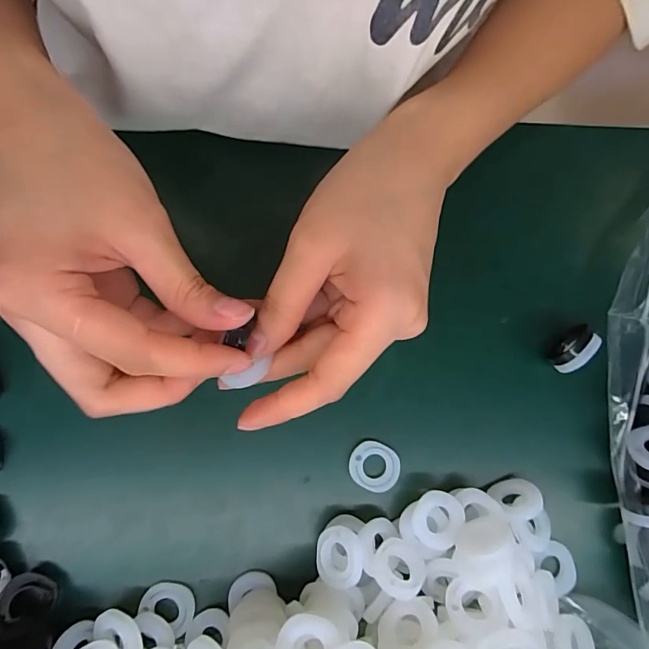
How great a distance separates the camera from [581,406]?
0.248m

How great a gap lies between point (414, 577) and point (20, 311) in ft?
0.653

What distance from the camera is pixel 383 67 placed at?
179 millimetres

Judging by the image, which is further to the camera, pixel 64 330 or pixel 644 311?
pixel 644 311

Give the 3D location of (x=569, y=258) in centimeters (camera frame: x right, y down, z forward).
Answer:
(15.3, -4.1, 27.6)

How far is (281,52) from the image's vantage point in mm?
176

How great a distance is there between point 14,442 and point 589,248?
13.72 inches

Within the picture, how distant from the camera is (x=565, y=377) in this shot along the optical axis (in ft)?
0.822

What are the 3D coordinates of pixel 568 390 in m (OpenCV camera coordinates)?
(0.138, 0.038, 0.250)

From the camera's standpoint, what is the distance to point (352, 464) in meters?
0.240

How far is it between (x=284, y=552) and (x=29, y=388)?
0.162 m

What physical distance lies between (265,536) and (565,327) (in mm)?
205

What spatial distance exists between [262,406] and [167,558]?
0.118 m

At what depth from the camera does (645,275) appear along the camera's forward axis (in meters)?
0.246

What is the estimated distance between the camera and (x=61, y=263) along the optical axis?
140 millimetres

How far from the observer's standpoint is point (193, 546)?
23.1cm

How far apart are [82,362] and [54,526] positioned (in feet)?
0.423

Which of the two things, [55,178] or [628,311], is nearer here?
[55,178]

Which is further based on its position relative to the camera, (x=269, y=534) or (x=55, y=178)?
(x=269, y=534)

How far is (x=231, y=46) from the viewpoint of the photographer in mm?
173

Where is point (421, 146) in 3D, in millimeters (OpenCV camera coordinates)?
(40, -74, 184)
